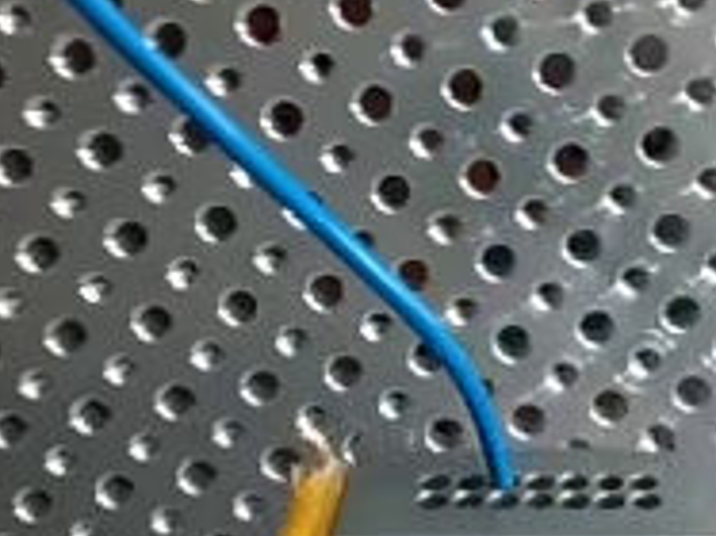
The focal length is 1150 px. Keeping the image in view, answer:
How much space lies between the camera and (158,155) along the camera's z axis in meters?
0.264

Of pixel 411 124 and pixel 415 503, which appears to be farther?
pixel 411 124

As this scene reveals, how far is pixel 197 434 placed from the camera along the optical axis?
28.2cm

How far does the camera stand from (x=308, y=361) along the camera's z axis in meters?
0.274

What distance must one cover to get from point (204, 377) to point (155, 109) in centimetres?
6.2

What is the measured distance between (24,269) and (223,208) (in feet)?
0.153

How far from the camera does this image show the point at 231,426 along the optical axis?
0.284 metres

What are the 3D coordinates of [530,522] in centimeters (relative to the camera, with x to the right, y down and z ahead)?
(1.8, 2.7, 12.1)

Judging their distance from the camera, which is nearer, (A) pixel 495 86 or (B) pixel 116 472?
(A) pixel 495 86

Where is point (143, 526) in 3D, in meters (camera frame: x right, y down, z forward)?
(-0.052, 0.064, 0.289)

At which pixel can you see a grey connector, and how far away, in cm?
[541, 518], 12.1 cm

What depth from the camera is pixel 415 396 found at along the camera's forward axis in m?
0.273

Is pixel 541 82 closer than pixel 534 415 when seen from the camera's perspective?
Yes

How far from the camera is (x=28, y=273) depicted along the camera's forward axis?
27.5cm

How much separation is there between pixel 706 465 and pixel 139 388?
17.8 cm

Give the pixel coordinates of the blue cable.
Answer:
(220, 128)

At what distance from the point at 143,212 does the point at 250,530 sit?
0.082m

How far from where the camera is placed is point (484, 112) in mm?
254

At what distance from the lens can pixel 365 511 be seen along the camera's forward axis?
12.6 centimetres
